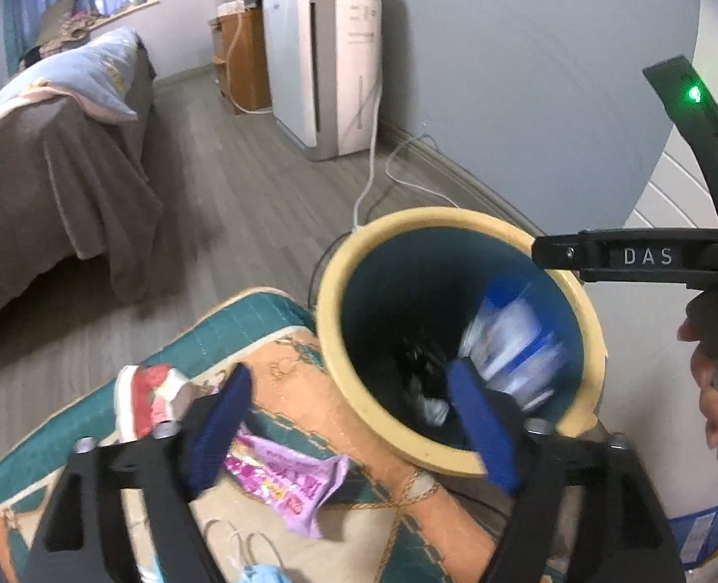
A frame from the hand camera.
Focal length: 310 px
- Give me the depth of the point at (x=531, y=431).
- 0.072 m
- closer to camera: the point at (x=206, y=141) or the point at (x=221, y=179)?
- the point at (x=221, y=179)
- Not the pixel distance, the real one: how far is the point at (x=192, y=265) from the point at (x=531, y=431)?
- 0.688 m
